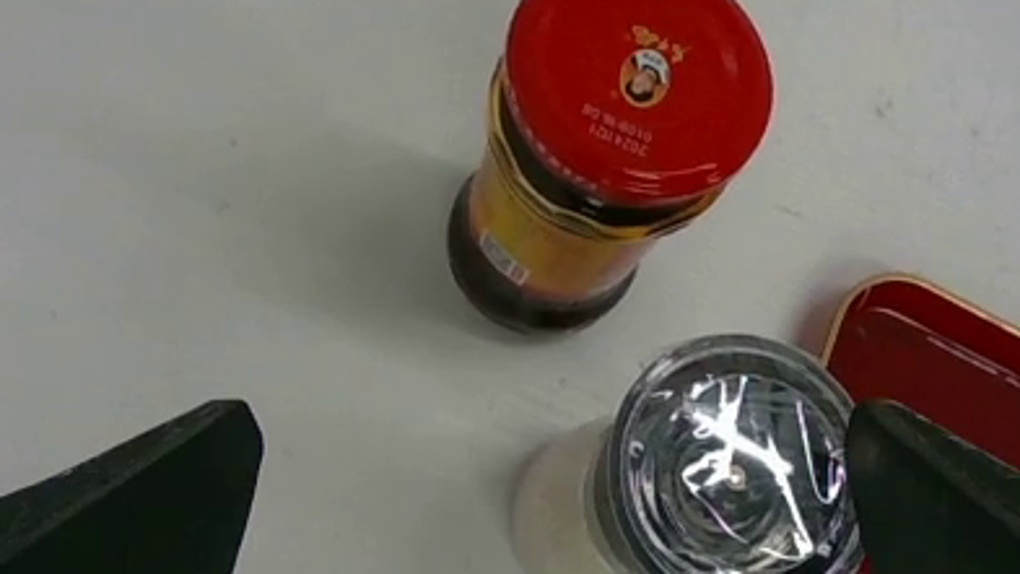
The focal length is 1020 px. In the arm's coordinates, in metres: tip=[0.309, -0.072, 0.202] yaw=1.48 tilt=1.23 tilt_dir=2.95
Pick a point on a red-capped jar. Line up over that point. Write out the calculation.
Red-capped jar: pixel (631, 89)
Spot straight below the gripper: (402, 554)
Offset right in the picture ≈ 0.033 m
Offset up in the picture ≈ 0.092 m
Picture right, in the arm's axes = (cos(yaw), sin(yaw)) = (cos(1.48), sin(1.48)) = (0.091, 0.996)
Picture up, in the arm's axes = (-sin(yaw), cos(yaw)) = (-0.996, 0.091)
Move = offset right × picture right + offset up × picture up = 0.033 × (0.091, 0.996) + 0.092 × (-0.996, 0.091) = (-0.089, 0.041) m
Target = tip + move = (0.309, -0.072) + (-0.089, 0.041) = (0.220, -0.031) m
Length of the move = √((-0.089)² + 0.041²) = 0.098 m
Lined up before moving (within 0.02 m)? 0.098 ≥ 0.02, so no
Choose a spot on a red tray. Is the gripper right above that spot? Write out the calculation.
Red tray: pixel (907, 344)
Spot straight below the gripper: (402, 554)
Offset right in the picture ≈ 0.184 m
Offset up in the picture ≈ 0.081 m
Picture right, in the arm's axes = (cos(yaw), sin(yaw)) = (cos(1.48), sin(1.48)) = (0.091, 0.996)
Picture up, in the arm's axes = (-sin(yaw), cos(yaw)) = (-0.996, 0.091)
Move = offset right × picture right + offset up × picture up = 0.184 × (0.091, 0.996) + 0.081 × (-0.996, 0.091) = (-0.064, 0.191) m
Target = tip + move = (0.309, -0.072) + (-0.064, 0.191) = (0.245, 0.119) m
Length of the move = √((-0.064)² + 0.191²) = 0.201 m
Lined up (within 0.02 m)? 0.201 ≥ 0.02, so no
